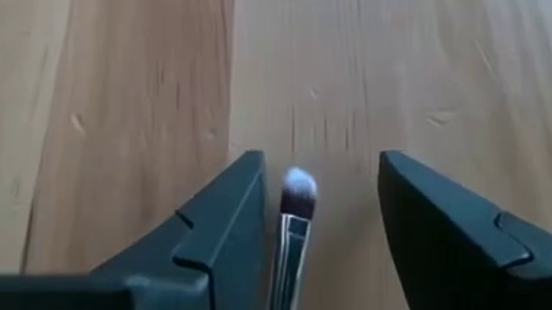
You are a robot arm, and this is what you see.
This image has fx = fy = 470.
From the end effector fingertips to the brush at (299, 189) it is 1.0 cm.
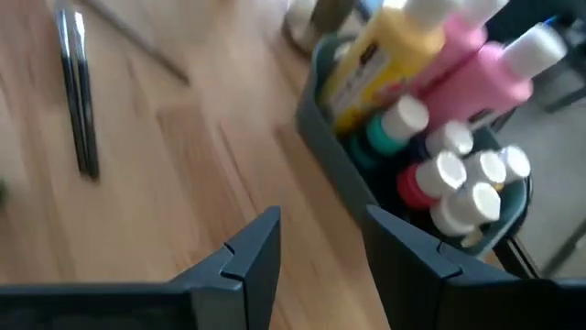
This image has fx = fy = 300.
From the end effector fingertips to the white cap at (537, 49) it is 18.6 cm.
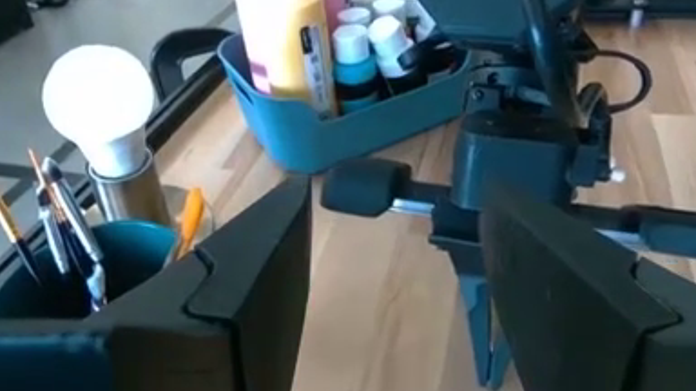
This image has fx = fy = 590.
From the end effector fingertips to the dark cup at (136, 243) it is 19.7 cm.
